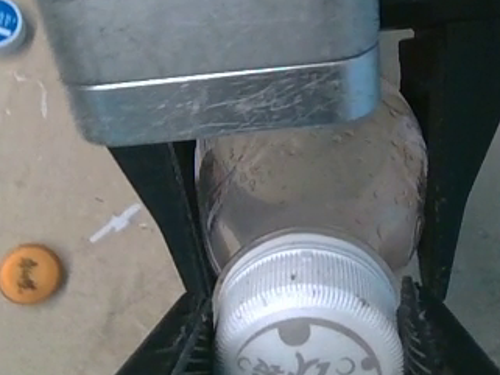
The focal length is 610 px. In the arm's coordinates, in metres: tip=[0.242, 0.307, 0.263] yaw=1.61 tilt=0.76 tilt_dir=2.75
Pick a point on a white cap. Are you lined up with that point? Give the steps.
White cap: at (307, 358)
Where the gripper would land if it went straight down: (308, 320)
Error right in the image ≈ -0.002 m
Error up in the image ≈ -0.005 m
Image right, in the arm's axes = (cos(yaw), sin(yaw)) = (cos(1.61), sin(1.61)) = (-0.039, 0.999)
Image up, in the arm's axes = (-sin(yaw), cos(yaw)) = (-0.999, -0.039)
Move = error right × image right + error up × image up = -0.002 × (-0.039, 0.999) + (-0.005) × (-0.999, -0.039) = (0.005, -0.002) m
Goal = tip + move = (0.242, 0.307) + (0.005, -0.002) = (0.247, 0.305) m
Distance to move = √(0.005² + (-0.002)²) = 0.005 m
Lined up (within 0.02 m)? 0.005 < 0.02, so yes
